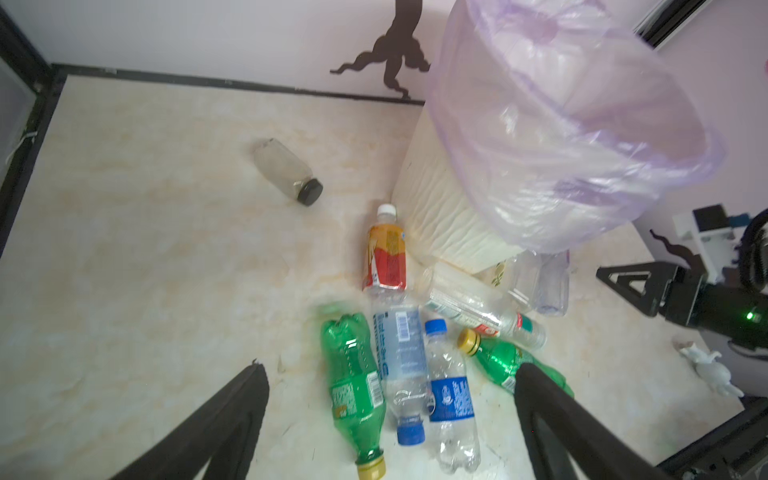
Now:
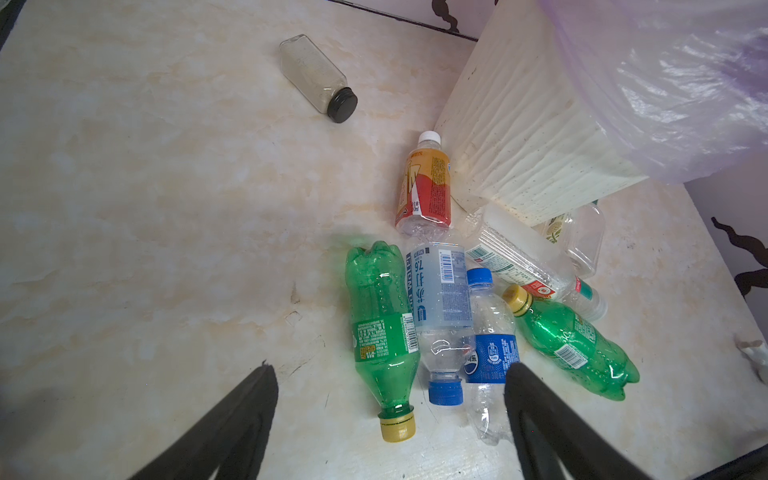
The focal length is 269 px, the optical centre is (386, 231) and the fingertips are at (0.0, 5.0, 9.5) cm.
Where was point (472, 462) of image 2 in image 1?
out of view
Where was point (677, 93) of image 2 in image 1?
[527, 210]
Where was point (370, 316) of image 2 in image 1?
[342, 379]
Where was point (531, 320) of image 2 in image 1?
[482, 357]
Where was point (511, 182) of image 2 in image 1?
[450, 247]
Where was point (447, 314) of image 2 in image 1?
[405, 368]
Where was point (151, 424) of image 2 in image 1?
out of view
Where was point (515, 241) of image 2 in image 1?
[460, 293]
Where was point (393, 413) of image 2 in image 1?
[367, 458]
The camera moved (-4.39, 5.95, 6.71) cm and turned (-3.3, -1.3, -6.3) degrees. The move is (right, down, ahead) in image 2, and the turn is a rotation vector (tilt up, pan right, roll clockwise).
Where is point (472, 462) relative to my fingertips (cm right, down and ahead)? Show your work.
Match in image 1: out of view, so can't triangulate
Estimated depth: about 26.7 cm
Right of the camera: about 8.5 cm
Down from the camera: about 21.5 cm
From the fingertips = (right, down, depth) - fingertips = (8.5, 21.5, 26.7) - (0.0, 5.0, 9.5) = (8.5, 16.5, 17.2) cm
If I closed now, would that point be between the fingertips? no
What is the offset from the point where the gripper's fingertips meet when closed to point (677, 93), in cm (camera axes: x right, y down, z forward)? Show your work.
Match in image 1: (527, 210)
Lens distortion: small
Without the rotation = (527, 210) rotated by (3.3, 1.3, 6.3) degrees = (538, 210)
Shift in x = 538 - 677 = -139 px
Pixels from centre = 538 - 386 = 152 px
Depth = (focal length * move right - pixels from centre * move ahead) / shift = (269 * (-4.39) - 152 * 6.71) / (-139) = (-1180.91 - 1019.92) / (-139) = -2200.83 / (-139) = 15.8 cm
Right of the camera: about 17.2 cm
Down from the camera: about -7.6 cm
From the fingertips = (right, down, depth) - fingertips = (17.2, -7.6, 15.8) - (0.0, 5.0, 9.5) = (17.2, -12.6, 6.3) cm
If I closed now, would that point be between the fingertips? no
